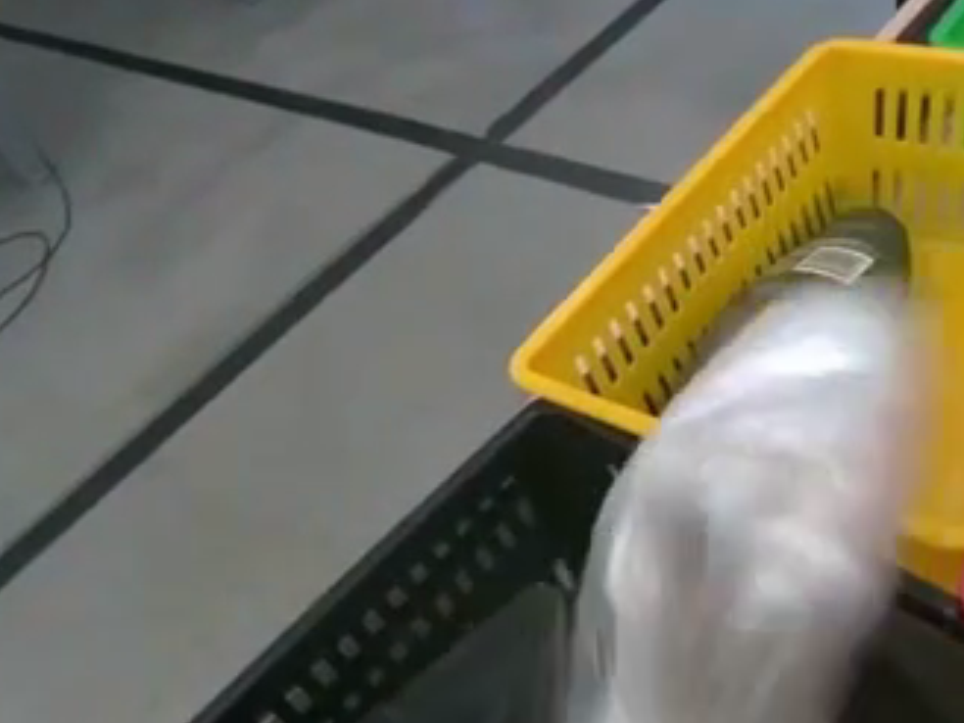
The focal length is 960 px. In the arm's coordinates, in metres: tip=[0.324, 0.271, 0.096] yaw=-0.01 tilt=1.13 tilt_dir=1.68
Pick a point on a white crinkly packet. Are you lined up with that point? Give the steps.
White crinkly packet: at (747, 601)
Where the gripper would land if lowered vertically: (708, 628)
Error right in the image ≈ 0.007 m
Error up in the image ≈ -0.011 m, ignoring height (the point only appears above the landing spot because of the viewpoint)
Image right, in the arm's axes = (cos(yaw), sin(yaw)) = (cos(-0.01), sin(-0.01)) = (1.000, -0.010)
Image up, in the arm's axes = (-sin(yaw), cos(yaw)) = (0.010, 1.000)
Move = error right × image right + error up × image up = 0.007 × (1.000, -0.010) + (-0.011) × (0.010, 1.000) = (0.007, -0.011) m
Target = tip + move = (0.324, 0.271) + (0.007, -0.011) = (0.331, 0.260) m
Distance to move = √(0.007² + (-0.011)²) = 0.013 m
Lined up (within 0.02 m)? 0.013 < 0.02, so yes
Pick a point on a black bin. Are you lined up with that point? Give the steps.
Black bin: at (380, 645)
Where the gripper would land if lowered vertically: (708, 628)
Error right in the image ≈ -0.078 m
Error up in the image ≈ 0.048 m
Image right, in the arm's axes = (cos(yaw), sin(yaw)) = (cos(-0.01), sin(-0.01)) = (1.000, -0.010)
Image up, in the arm's axes = (-sin(yaw), cos(yaw)) = (0.010, 1.000)
Move = error right × image right + error up × image up = -0.078 × (1.000, -0.010) + 0.048 × (0.010, 1.000) = (-0.078, 0.049) m
Target = tip + move = (0.324, 0.271) + (-0.078, 0.049) = (0.246, 0.320) m
Distance to move = √((-0.078)² + 0.049²) = 0.092 m
Lined up (within 0.02 m)? 0.092 ≥ 0.02, so no
